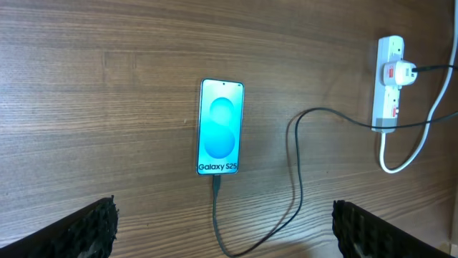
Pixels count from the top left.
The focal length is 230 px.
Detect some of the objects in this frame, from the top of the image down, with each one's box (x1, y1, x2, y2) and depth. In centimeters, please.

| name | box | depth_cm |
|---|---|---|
| white power strip | [371, 36, 404, 133] | 48.9 |
| white power plug | [383, 60, 417, 86] | 45.7 |
| smartphone | [196, 79, 244, 175] | 35.8 |

